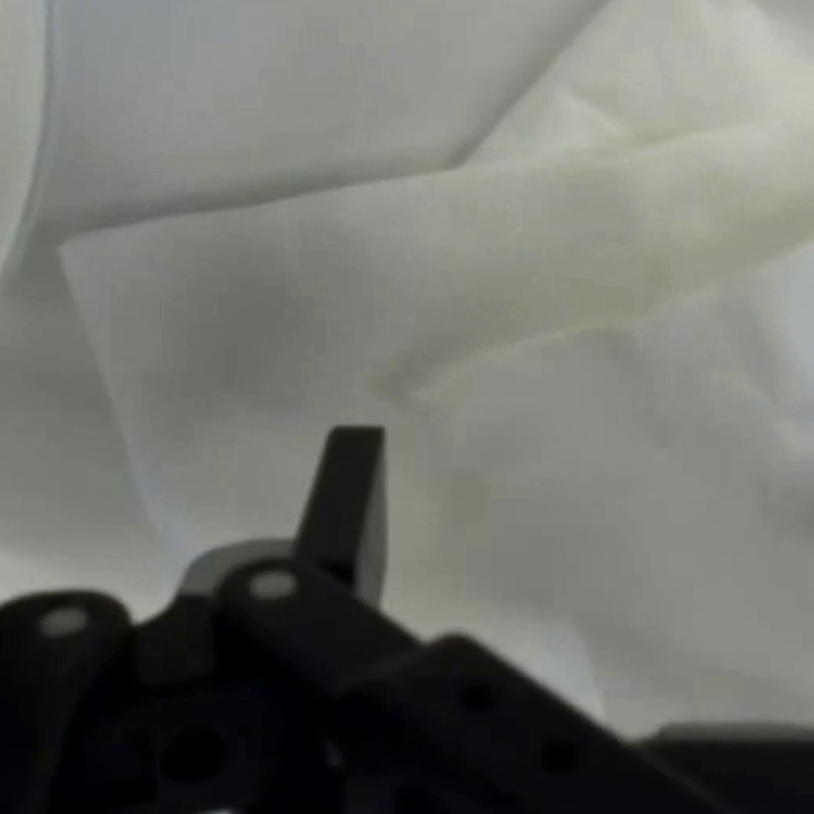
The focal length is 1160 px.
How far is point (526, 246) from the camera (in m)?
0.172
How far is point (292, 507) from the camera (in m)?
0.202
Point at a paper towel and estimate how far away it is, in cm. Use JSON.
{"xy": [651, 336], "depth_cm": 15.7}
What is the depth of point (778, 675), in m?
0.177
